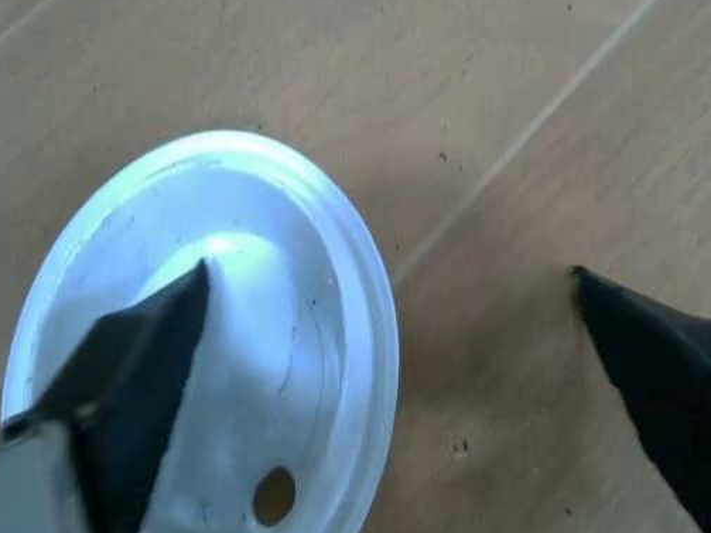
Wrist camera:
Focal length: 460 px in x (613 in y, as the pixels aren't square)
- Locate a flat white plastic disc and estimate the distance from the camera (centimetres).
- (228, 347), 13.3 cm
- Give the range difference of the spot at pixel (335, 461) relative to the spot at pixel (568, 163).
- Around -4.0 cm
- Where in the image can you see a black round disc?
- Black round disc not found
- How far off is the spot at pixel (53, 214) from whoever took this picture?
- Around 15.2 cm
